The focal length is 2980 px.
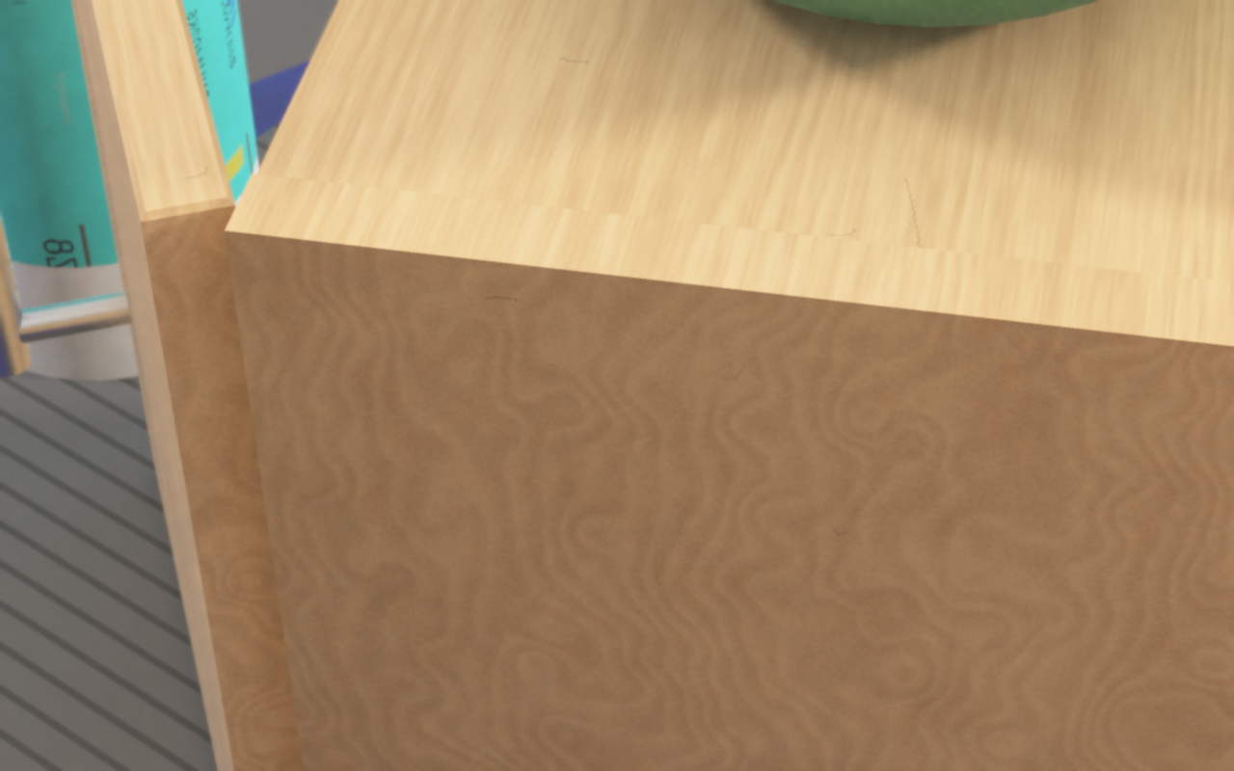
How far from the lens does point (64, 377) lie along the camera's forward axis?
0.810 meters

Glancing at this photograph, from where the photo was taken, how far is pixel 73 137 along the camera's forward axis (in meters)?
0.754

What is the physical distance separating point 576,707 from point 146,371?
184 mm

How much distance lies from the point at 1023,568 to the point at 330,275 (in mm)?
112

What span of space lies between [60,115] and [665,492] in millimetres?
344

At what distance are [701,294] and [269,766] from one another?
14.6 centimetres

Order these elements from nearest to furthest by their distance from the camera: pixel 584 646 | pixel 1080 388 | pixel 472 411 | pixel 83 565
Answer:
1. pixel 1080 388
2. pixel 472 411
3. pixel 584 646
4. pixel 83 565

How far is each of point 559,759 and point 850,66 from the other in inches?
4.96

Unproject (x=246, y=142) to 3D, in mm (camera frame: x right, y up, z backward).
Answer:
(-99, 65, -801)

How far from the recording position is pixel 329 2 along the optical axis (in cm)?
234.6

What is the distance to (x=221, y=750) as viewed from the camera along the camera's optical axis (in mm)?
605

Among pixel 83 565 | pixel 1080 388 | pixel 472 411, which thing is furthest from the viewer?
pixel 83 565

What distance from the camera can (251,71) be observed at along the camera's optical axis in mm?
2280

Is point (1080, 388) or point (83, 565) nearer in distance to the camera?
point (1080, 388)

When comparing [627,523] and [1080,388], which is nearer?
[1080,388]

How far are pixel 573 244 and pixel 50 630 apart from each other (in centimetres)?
35.0

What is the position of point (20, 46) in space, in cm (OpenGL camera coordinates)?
(-14.7, 8.3, -73.5)

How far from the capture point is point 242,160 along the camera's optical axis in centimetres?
79.9

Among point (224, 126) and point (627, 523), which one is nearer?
point (627, 523)

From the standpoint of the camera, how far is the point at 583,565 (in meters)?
0.464

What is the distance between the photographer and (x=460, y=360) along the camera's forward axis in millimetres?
440

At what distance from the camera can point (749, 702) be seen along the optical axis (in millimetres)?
477

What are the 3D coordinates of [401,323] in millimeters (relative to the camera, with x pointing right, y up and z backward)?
(-32, 9, -437)
